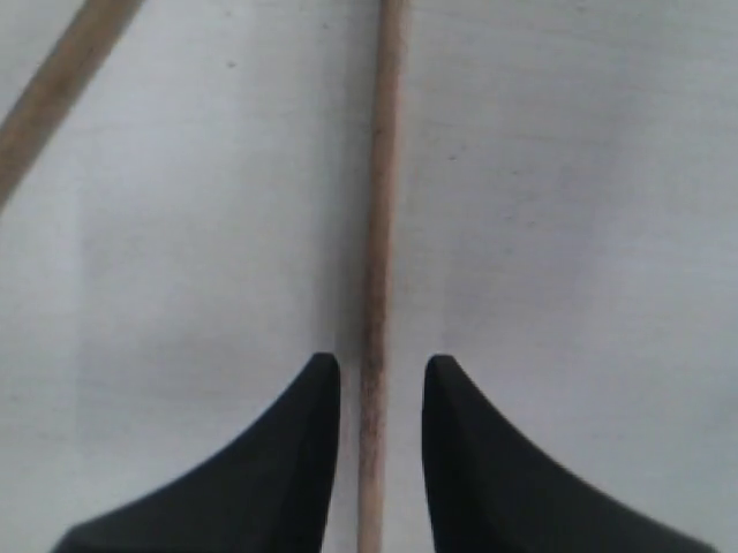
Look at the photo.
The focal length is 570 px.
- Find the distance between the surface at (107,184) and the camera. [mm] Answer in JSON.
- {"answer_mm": 121}
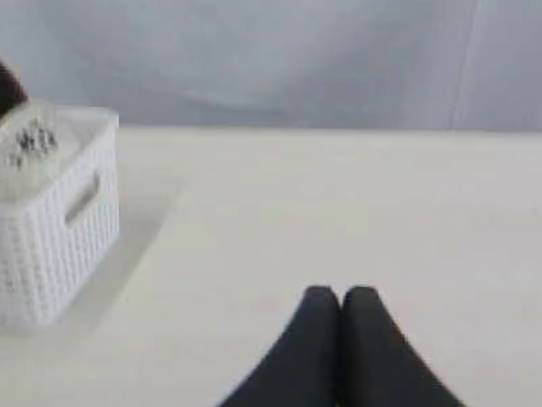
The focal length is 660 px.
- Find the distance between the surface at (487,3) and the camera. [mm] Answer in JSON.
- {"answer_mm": 773}
